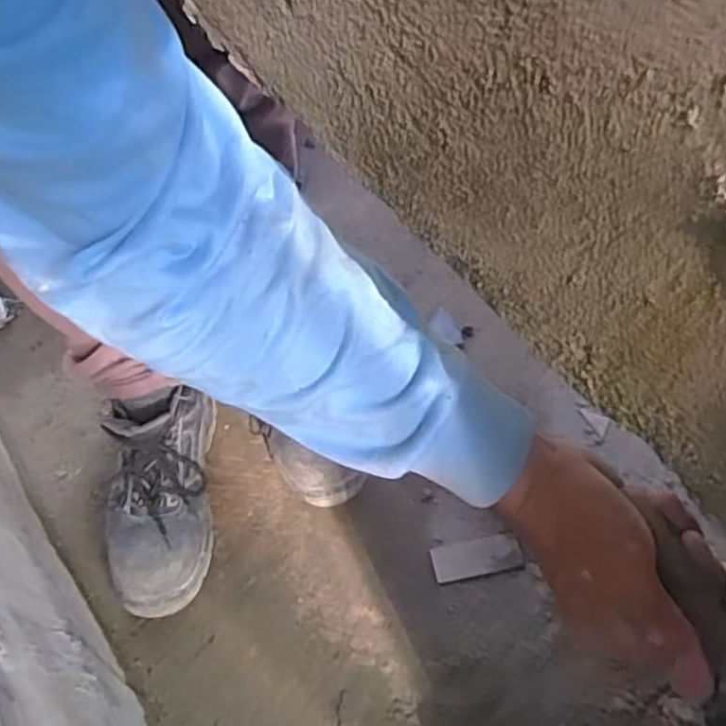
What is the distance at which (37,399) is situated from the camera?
0.95m

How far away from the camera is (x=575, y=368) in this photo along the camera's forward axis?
0.20 metres

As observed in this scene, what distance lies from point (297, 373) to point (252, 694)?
1.739 feet

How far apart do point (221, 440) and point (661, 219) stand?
31.72 inches

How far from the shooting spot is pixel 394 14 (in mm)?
182

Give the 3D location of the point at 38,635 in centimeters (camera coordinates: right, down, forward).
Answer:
(-20.8, 17.5, 43.5)

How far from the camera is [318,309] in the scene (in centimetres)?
30.8

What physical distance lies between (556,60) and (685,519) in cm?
26.3

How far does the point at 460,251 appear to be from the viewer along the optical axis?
0.702ft

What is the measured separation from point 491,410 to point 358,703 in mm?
493

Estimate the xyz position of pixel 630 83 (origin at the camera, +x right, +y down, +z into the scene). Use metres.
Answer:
(0.053, -0.055, 0.135)

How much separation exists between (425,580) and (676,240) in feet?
2.24

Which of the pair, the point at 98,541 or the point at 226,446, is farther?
the point at 226,446

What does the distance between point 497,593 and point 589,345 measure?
62.8 cm

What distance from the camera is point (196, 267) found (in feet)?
0.94

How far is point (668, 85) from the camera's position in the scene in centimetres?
12.8

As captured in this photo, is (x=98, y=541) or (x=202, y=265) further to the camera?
(x=98, y=541)

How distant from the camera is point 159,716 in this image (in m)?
0.69

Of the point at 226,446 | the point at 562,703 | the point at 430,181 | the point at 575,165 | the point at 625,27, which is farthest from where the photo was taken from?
the point at 226,446

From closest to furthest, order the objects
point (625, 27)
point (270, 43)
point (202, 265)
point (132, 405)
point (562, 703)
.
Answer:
1. point (625, 27)
2. point (270, 43)
3. point (202, 265)
4. point (562, 703)
5. point (132, 405)

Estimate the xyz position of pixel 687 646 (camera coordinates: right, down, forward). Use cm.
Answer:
(13.9, 12.1, 29.0)

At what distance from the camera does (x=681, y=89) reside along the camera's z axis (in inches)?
4.98

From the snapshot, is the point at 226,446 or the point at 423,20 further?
the point at 226,446
